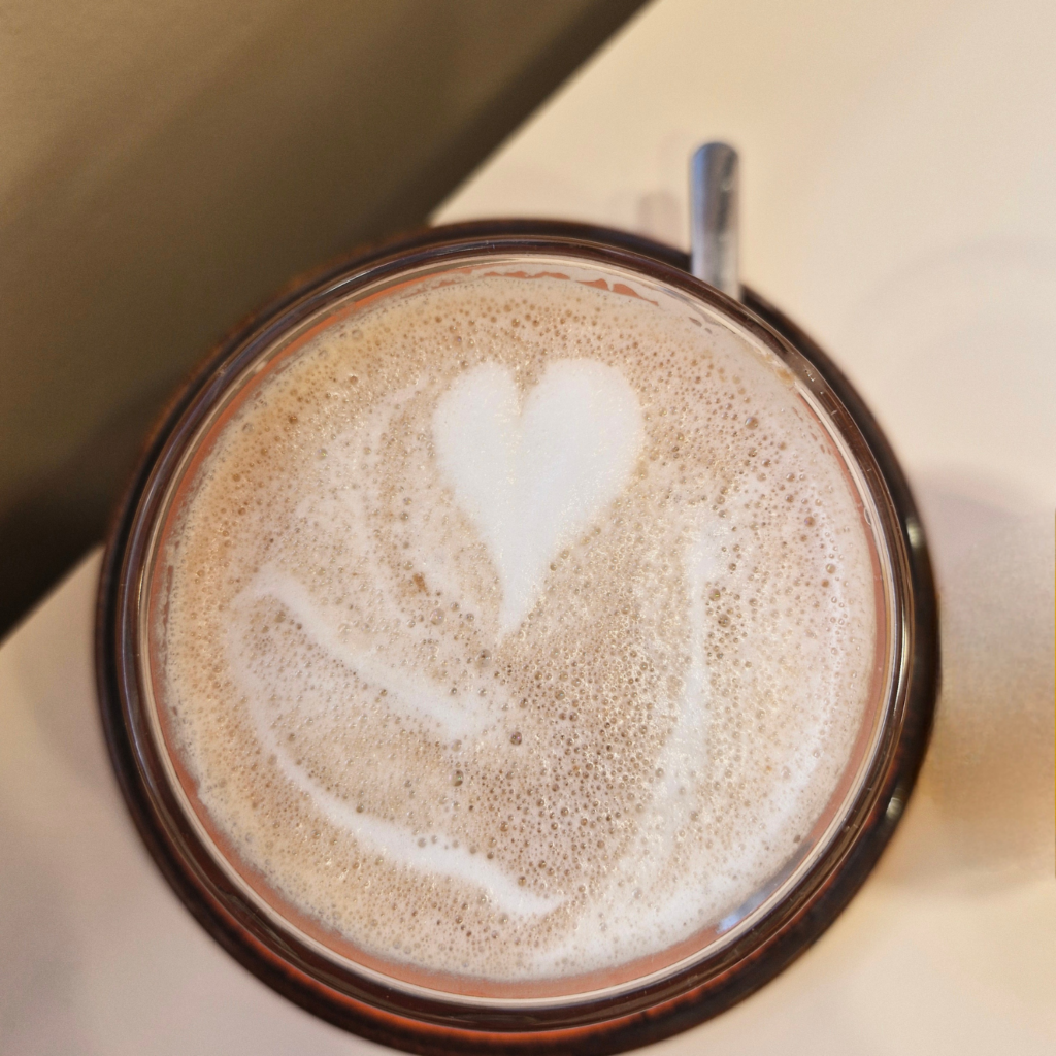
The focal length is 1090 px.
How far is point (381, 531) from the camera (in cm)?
12.4
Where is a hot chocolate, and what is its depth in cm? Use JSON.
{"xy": [519, 628], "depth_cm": 12.4}
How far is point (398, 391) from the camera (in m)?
0.13
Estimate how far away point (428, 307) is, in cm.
12.8
